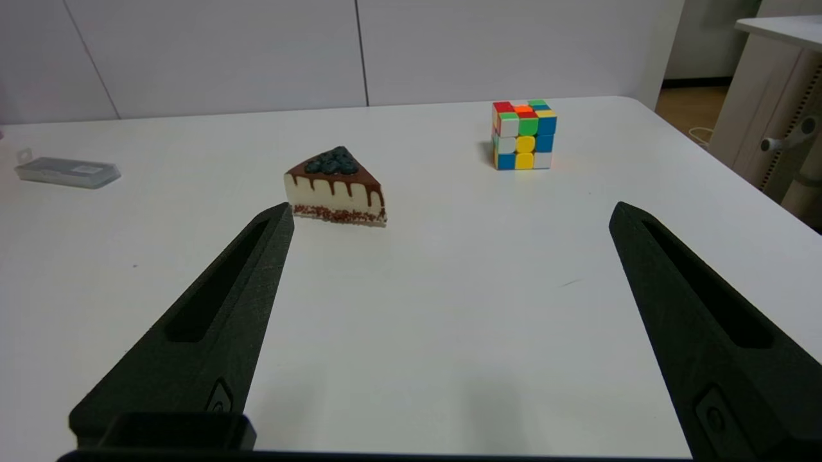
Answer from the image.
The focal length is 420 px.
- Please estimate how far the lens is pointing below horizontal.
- 35°
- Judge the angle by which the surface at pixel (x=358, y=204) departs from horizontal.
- 90°
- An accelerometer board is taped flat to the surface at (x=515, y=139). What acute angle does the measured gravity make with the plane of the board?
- 5°
